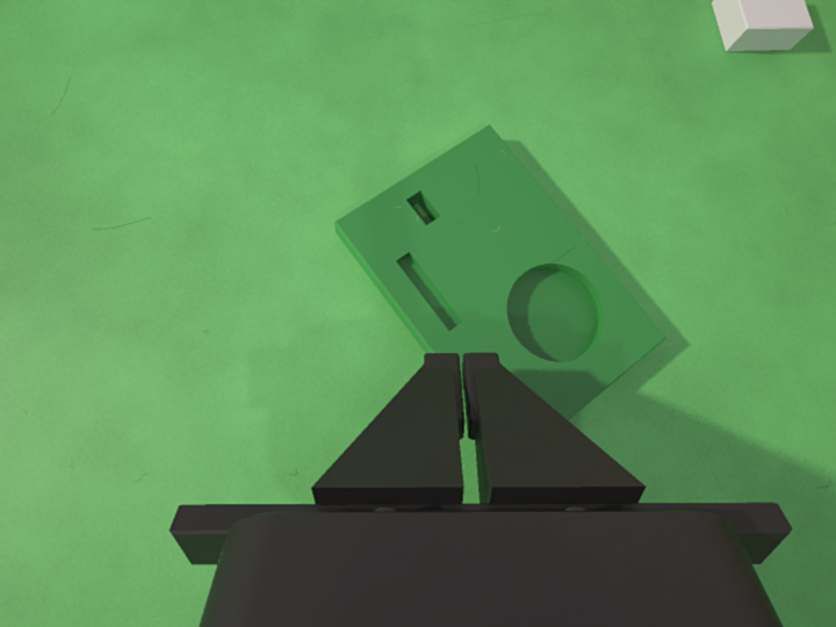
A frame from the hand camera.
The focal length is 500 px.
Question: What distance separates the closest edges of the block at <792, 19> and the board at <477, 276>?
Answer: approx. 11 cm

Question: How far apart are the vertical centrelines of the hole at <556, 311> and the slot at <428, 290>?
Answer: approx. 4 cm

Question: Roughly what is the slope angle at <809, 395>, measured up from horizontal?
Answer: approx. 0°

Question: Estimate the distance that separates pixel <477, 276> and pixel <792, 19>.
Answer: approx. 17 cm

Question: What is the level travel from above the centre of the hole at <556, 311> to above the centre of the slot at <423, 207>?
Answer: approx. 5 cm

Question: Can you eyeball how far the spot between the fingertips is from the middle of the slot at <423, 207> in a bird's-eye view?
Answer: approx. 5 cm

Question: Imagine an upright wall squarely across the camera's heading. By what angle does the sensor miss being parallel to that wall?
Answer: approx. 75°

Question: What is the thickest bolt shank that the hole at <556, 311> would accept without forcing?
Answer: approx. 3 cm

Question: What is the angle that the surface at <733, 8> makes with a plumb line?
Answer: approx. 1°

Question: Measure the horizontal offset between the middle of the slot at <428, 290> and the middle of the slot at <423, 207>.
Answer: approx. 3 cm

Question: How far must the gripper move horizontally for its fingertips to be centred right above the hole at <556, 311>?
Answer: approx. 4 cm

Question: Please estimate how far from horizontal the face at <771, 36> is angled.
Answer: approx. 90°

